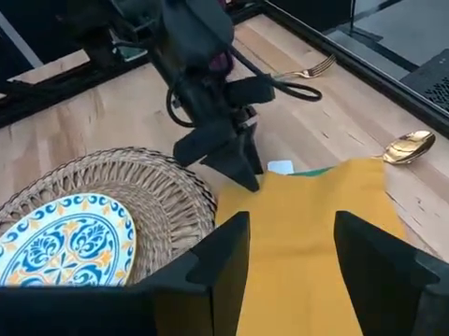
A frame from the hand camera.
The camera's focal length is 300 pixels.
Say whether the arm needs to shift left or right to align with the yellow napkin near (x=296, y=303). right
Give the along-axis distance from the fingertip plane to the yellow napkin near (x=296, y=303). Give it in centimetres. about 14.7 cm
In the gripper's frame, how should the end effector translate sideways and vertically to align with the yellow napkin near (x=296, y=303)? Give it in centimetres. 2.5 cm right, 18.2 cm down
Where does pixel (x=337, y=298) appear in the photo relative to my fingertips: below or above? below
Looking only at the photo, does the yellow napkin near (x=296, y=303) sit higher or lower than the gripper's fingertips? lower
